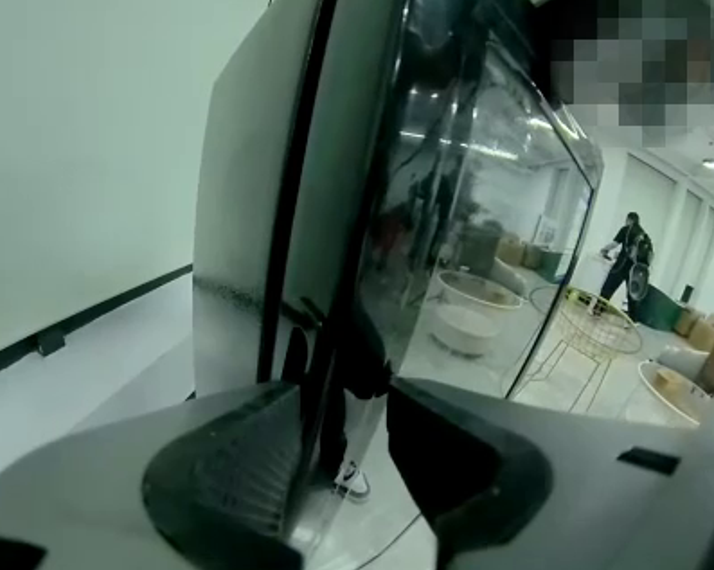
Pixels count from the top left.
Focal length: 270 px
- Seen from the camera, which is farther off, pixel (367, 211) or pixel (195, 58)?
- Pixel (195, 58)
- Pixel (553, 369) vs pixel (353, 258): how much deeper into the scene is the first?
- 73.1 in
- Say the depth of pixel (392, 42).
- 2.4 in
